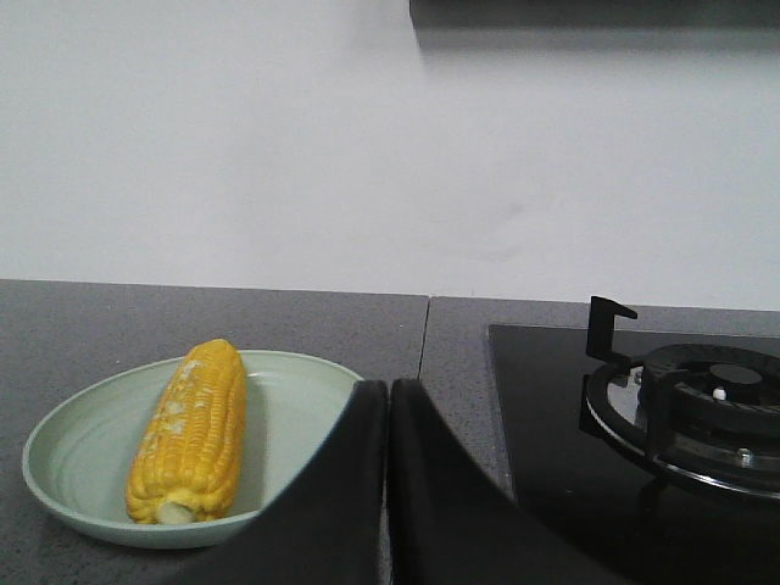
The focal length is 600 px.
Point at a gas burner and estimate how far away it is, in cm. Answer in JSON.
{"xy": [691, 411], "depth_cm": 35.5}
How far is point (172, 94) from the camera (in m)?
0.648
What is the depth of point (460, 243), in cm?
65.3
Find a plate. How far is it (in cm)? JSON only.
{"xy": [79, 450], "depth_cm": 33.0}
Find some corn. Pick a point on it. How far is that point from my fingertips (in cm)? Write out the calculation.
Where the fingertips would meet: pixel (391, 421), depth ≈ 12.0 cm
Corn: pixel (185, 469), depth ≈ 28.5 cm
Forward = object depth − fingertip depth = 28.5 − 12.0 = 16.5 cm
Right of the fingertips ≈ -9.6 cm
Down from the fingertips ≈ 6.4 cm
Distance = √(forward² + right² + down²) = √(16.5² + (-9.6)² + 6.4²) = 20.1 cm
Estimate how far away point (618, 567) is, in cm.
25.9
